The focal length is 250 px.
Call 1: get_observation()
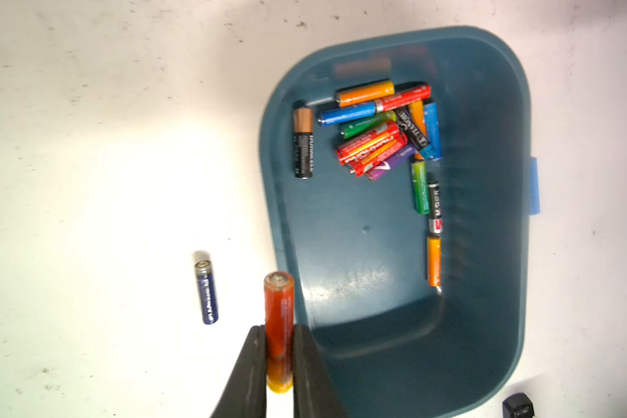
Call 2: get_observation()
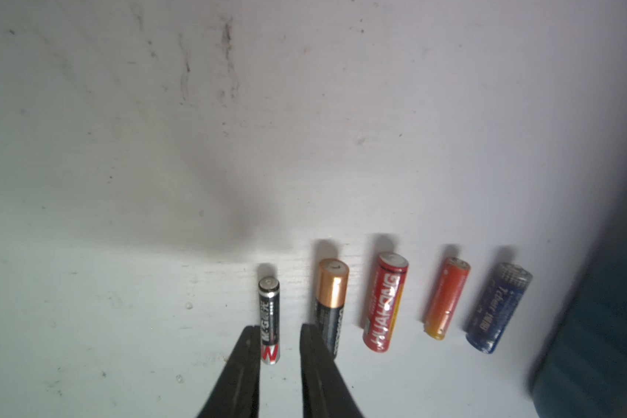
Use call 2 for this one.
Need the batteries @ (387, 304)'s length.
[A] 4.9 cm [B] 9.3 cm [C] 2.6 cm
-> [A]
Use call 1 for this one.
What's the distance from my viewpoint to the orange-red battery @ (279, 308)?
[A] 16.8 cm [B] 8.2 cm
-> [B]
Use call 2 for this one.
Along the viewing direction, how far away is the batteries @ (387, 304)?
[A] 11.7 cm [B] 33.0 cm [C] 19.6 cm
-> [A]
